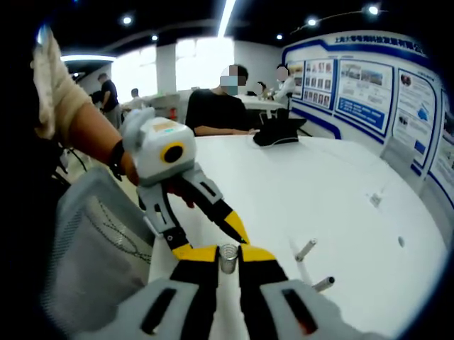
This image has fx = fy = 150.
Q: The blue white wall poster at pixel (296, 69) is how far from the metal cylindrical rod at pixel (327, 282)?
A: about 4.428m
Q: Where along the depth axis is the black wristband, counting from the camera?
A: about 0.196m
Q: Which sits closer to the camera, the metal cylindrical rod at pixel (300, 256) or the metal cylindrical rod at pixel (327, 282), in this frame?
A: the metal cylindrical rod at pixel (327, 282)
